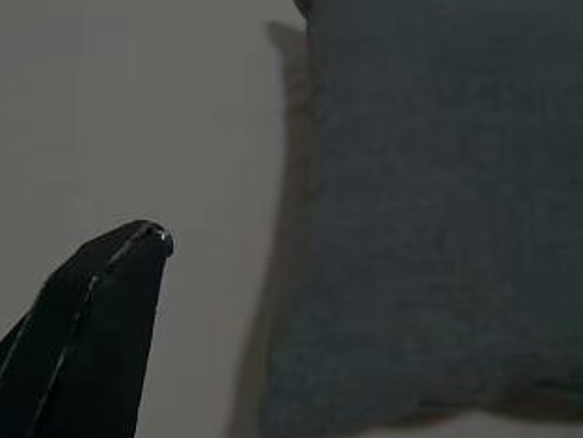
> At what distance from the camera does the spot at pixel (451, 49) appear?
roughly 37.2cm
> What's the range from the camera to the spot at pixel (110, 392)?
roughly 9.0cm
> Would you say the spot at pixel (13, 198) sits under 20cm away from the camera? Write 1 for yes and 0 for no.
0
> How do the spot at pixel (161, 135) and the spot at pixel (485, 243) compare, which is closer to the camera?
the spot at pixel (485, 243)
> Which is the far one, the spot at pixel (110, 12) or the spot at pixel (174, 200)?
the spot at pixel (110, 12)
> If I drew a straight line from the spot at pixel (451, 49) to the spot at pixel (110, 12), how long would it be?
roughly 26.7cm
> Between the spot at pixel (174, 200) and the spot at pixel (13, 198), how far is it?
roughly 8.8cm
> Let me check the distance from the spot at pixel (485, 243) to the spot at pixel (161, 135).
roughly 22.8cm
